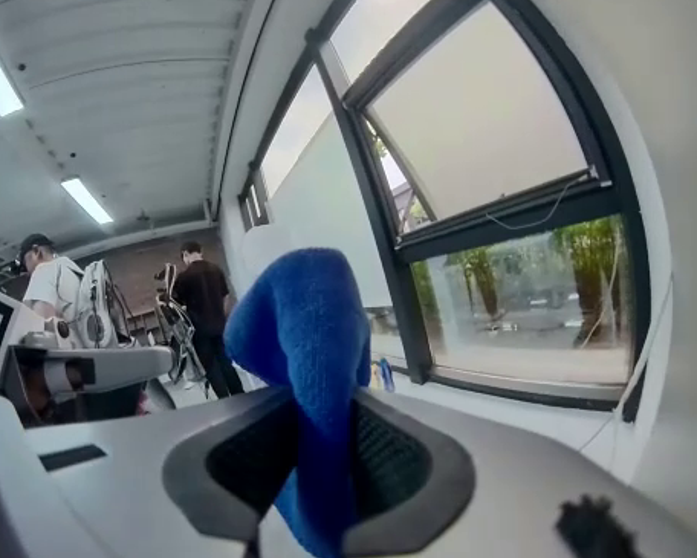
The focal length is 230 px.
- am i right that point 291,116 is further from camera than the blue cloth at 304,329
True or false?
- true
- Point 278,236 and point 126,378: which one is nearer to the camera?
- It looks like point 126,378 is nearer.
- Say the depth of point 434,395.
- The depth is 100.2 cm.
- Could you estimate how far point 245,80 is from the camera?
- Its depth is about 135.1 cm.
- Checking: how far is point 295,187 from my camera right now?
- Estimated at 186.1 cm.
- Point 179,239 is less than 500 cm from camera, true? True or false?
- true
- The blue cloth at 304,329 and point 295,187: distance?
- approx 199.3 cm
